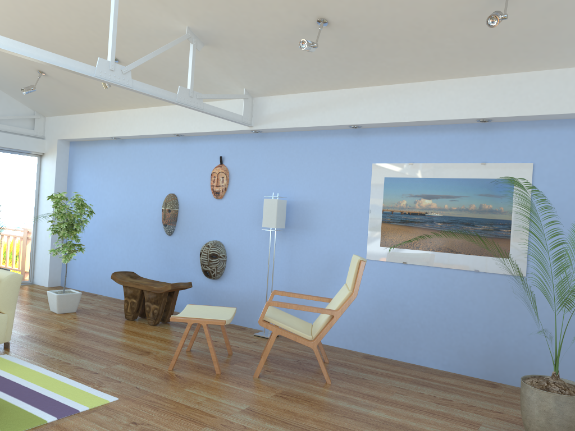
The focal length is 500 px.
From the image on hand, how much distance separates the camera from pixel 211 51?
4834 millimetres

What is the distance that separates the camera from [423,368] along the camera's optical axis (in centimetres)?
446

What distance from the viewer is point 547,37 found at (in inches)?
141

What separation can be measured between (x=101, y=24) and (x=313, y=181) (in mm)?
2610

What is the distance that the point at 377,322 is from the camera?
4.78 metres

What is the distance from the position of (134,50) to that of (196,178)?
5.42 ft

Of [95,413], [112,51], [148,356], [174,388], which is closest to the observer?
[95,413]

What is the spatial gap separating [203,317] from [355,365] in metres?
1.42

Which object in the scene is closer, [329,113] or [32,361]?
[32,361]

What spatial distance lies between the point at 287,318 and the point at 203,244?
206 centimetres

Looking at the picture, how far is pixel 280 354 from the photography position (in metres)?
4.59

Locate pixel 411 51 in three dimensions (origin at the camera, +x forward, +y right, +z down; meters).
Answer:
(4.09, 1.02, -1.35)

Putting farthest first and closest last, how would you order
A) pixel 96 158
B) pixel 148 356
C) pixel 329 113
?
pixel 96 158
pixel 329 113
pixel 148 356

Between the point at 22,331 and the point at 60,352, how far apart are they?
0.86m

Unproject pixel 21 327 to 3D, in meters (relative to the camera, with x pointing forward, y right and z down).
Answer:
(4.98, -2.66, 1.12)

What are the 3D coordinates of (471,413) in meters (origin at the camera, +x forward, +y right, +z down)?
(3.45, 1.27, 1.37)

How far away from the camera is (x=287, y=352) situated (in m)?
4.68

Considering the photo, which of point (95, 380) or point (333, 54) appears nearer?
point (95, 380)

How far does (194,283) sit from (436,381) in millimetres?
3132

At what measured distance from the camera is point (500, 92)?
4.06 meters

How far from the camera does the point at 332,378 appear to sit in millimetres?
4009

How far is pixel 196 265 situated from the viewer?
607cm

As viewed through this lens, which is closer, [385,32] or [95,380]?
[95,380]
